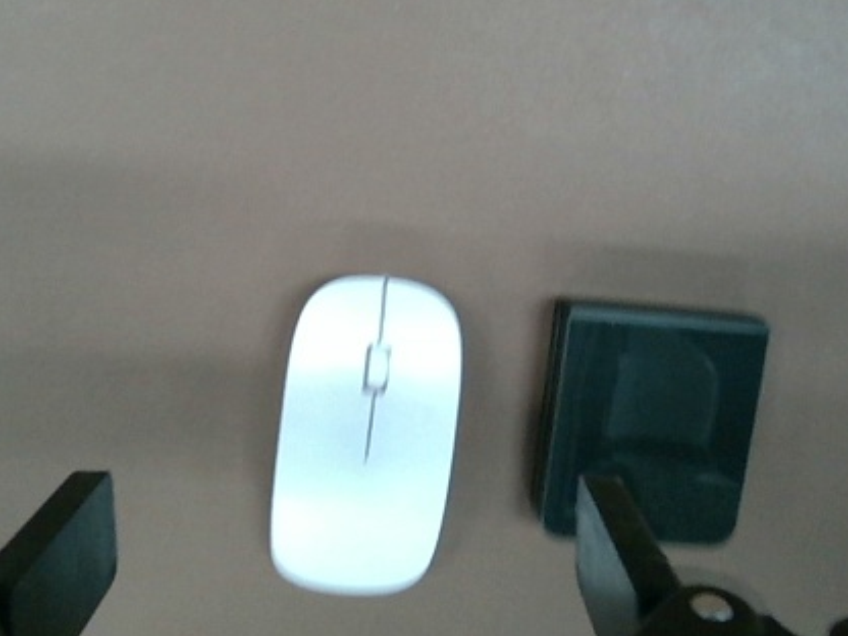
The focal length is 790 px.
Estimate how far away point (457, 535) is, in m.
0.285
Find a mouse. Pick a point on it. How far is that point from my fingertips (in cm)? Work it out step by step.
Where the fingertips would meet: at (346, 521), depth ≈ 16.4 cm
Mouse: at (374, 372), depth ≈ 25.0 cm
Ahead = object depth − fingertip depth = 25.0 − 16.4 = 8.6 cm
Right of the fingertips ≈ 0.3 cm
Down from the fingertips ≈ -1.5 cm
Total distance = √(ahead² + right² + down²) = √(8.6² + 0.3² + (-1.5)²) = 8.7 cm
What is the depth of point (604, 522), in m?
0.133
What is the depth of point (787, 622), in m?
0.300
